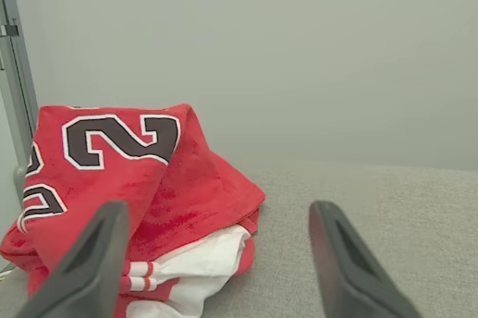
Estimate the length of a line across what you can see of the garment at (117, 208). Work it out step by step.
Physical span ≈ 16.6 cm
Endpoints: (39, 116), (202, 308)
Span in pixels = √((202 - 39)² + (308 - 116)²) = 252 px
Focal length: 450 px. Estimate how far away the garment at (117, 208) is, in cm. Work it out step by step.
Depth = focal length · physical span / span in pixels = 450 · 16.6 / 252 = 29.6 cm
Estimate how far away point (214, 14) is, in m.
0.775
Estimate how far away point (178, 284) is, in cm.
29.2
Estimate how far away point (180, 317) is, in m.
0.293
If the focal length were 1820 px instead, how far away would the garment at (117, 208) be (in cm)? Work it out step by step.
Depth = focal length · physical span / span in pixels = 1820 · 16.6 / 252 = 119.9 cm
